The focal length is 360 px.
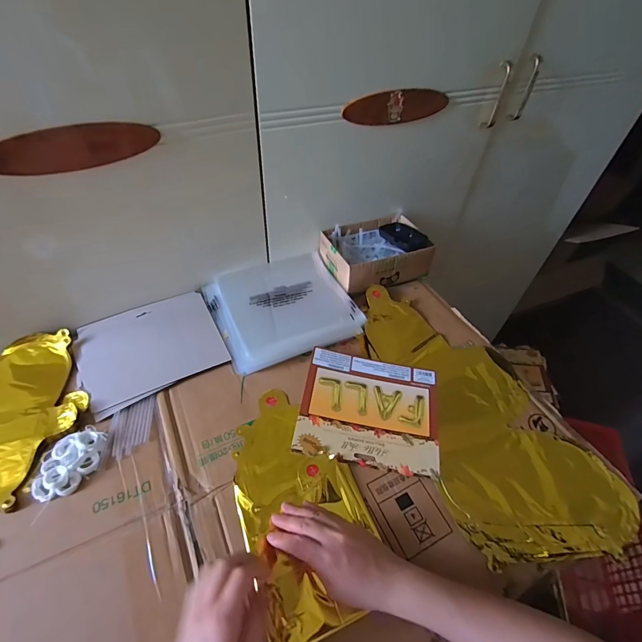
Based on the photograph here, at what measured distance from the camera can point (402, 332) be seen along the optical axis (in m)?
0.64

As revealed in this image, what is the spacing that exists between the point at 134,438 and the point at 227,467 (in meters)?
0.13

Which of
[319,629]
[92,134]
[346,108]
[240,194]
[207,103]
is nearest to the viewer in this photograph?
[319,629]

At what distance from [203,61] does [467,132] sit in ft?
2.36

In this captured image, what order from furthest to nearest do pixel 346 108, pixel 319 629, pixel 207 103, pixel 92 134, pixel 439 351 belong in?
pixel 207 103 > pixel 439 351 > pixel 346 108 > pixel 92 134 > pixel 319 629

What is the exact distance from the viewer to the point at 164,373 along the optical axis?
0.55 meters

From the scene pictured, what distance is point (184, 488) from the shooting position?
0.44 metres

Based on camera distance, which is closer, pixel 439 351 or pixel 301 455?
pixel 301 455

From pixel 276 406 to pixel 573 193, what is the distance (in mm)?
1132

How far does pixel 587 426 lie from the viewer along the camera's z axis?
89.8 cm

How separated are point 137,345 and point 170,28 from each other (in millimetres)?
836

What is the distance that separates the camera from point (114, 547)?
399mm

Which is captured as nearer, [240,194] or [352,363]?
[352,363]

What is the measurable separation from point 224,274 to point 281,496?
40.0cm

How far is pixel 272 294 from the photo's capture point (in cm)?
64.6

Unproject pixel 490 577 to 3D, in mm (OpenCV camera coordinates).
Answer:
(189, 286, 404)

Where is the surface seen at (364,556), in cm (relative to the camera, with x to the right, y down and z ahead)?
(4.4, 24.1, 37.1)

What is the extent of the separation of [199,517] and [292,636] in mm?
155

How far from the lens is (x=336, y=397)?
524mm

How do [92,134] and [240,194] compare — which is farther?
[240,194]

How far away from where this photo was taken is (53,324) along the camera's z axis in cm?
59.5

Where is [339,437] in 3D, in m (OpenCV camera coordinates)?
(0.025, 0.159, 0.491)

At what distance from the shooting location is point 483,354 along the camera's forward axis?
60.6cm
